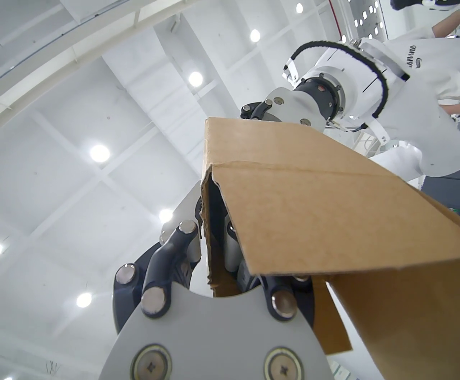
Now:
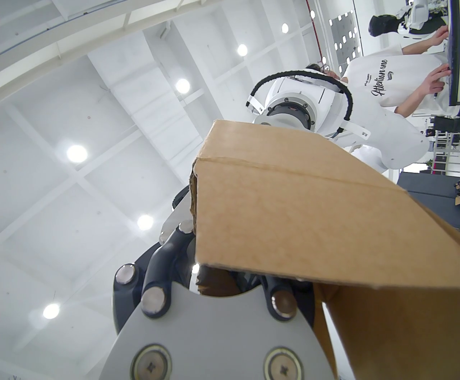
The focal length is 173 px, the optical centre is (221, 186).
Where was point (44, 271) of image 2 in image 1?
[77, 263]
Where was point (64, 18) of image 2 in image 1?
[77, 22]
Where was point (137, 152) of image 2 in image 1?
[155, 148]
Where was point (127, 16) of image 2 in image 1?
[137, 13]
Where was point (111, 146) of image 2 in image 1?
[131, 144]
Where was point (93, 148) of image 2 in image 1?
[114, 147]
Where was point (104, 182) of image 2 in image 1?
[126, 179]
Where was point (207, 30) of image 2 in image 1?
[217, 19]
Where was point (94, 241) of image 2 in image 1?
[121, 234]
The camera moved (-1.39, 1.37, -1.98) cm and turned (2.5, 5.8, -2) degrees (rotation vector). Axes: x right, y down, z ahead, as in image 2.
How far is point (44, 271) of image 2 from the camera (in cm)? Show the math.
Same point in image 1: (77, 263)
Lens distortion: too large to triangulate
Depth by eye ≈ 540.2 cm
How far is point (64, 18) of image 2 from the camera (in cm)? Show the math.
Same point in image 1: (77, 22)
Lens distortion: too large to triangulate
Depth by eye ≈ 376.7 cm
